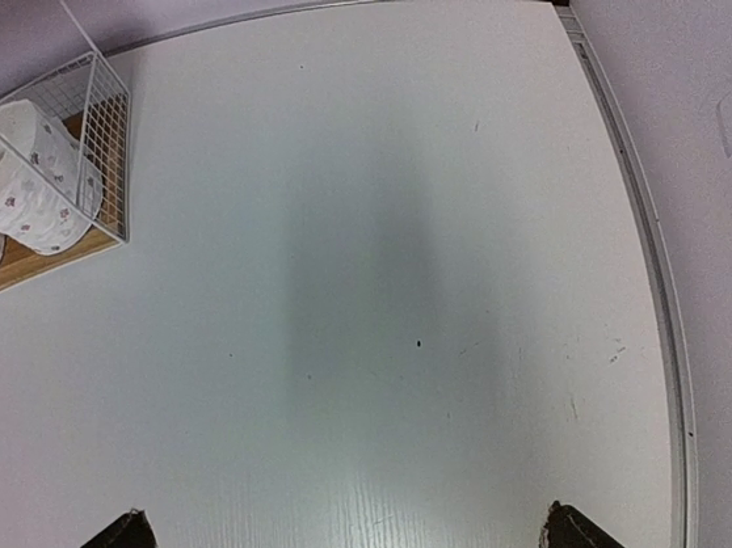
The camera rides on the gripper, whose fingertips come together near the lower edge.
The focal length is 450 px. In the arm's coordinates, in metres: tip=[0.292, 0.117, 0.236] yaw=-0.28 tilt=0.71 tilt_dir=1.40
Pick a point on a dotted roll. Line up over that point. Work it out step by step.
Dotted roll: at (22, 177)
Going straight down, the gripper lands at: (376, 461)
Offset right in the picture ~ -0.262 m
Offset up in the picture ~ 0.203 m
Picture right, in the arm's axes = (cos(yaw), sin(yaw)) = (cos(-0.28), sin(-0.28)) = (0.961, -0.276)
Picture up, in the arm's axes = (-sin(yaw), cos(yaw)) = (0.276, 0.961)
Move = offset right * picture right + offset up * picture up = -0.262 * (0.961, -0.276) + 0.203 * (0.276, 0.961) = (-0.196, 0.267) m
New position = tip + move = (0.292, 0.117) + (-0.196, 0.267) = (0.096, 0.384) m
Distance to move = sqrt((-0.196)**2 + 0.267**2) = 0.331 m
Lined up already (within 0.02 m)? 0.331 >= 0.02, so no
